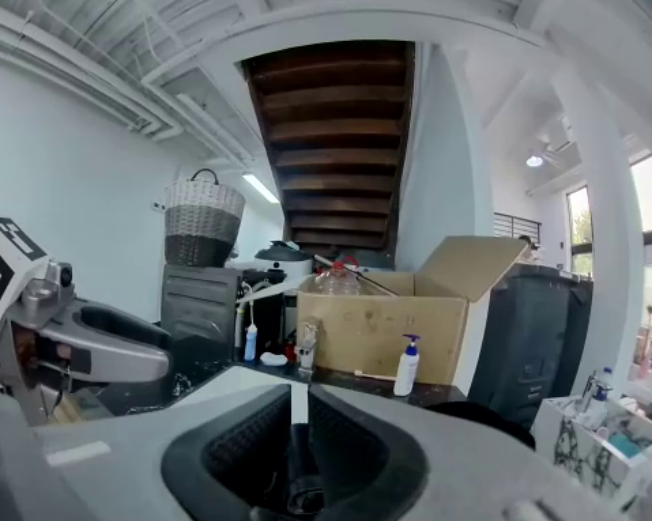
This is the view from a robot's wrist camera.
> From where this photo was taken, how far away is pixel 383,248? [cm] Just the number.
258.7
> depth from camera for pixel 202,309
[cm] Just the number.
85.4
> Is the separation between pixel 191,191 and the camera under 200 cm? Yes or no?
Yes.
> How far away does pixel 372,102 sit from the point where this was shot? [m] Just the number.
1.448
